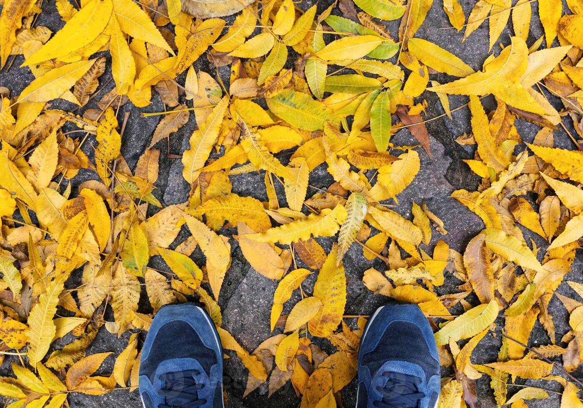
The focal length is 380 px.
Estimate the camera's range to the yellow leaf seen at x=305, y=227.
About 46.5 cm.
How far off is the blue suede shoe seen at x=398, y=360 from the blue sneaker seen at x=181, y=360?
About 28.7 cm.
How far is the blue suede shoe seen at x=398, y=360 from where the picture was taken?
About 50.3 cm.
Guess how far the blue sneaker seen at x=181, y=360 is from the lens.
About 50.1 cm.
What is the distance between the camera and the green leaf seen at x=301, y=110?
About 47.4 cm.
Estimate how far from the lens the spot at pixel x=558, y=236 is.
About 48.8 cm.
